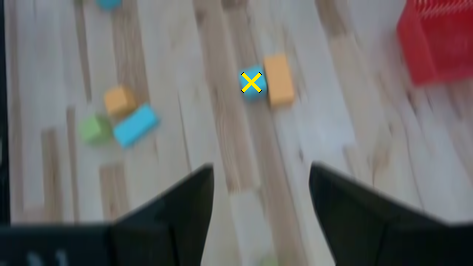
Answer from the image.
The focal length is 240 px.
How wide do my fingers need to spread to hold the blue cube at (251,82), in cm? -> Around 3.2 cm.
